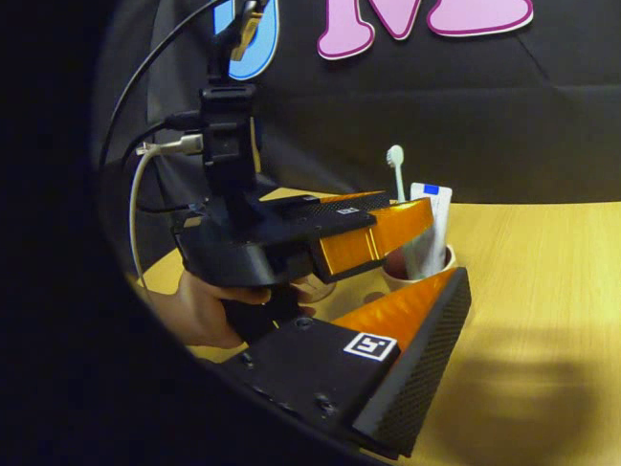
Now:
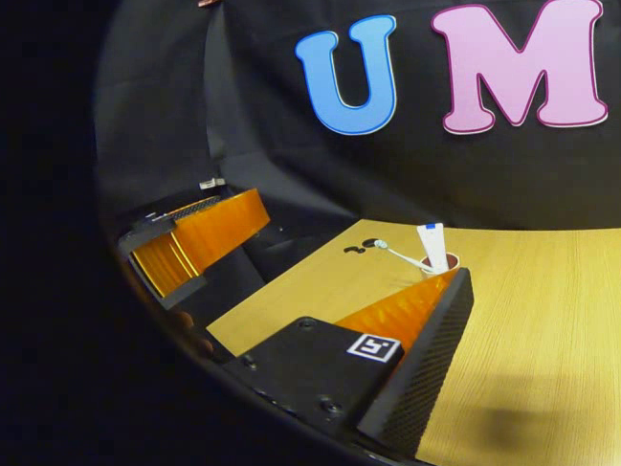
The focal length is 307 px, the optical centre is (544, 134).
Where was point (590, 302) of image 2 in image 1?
out of view
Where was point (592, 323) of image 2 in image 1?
out of view
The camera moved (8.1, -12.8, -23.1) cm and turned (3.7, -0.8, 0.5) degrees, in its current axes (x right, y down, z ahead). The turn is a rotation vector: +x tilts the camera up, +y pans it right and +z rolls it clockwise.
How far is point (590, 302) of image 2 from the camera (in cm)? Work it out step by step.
Match in image 1: out of view, so can't triangulate
Depth ≈ 48.9 cm
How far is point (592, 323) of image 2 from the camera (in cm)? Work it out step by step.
Match in image 1: out of view, so can't triangulate
Depth ≈ 42.7 cm
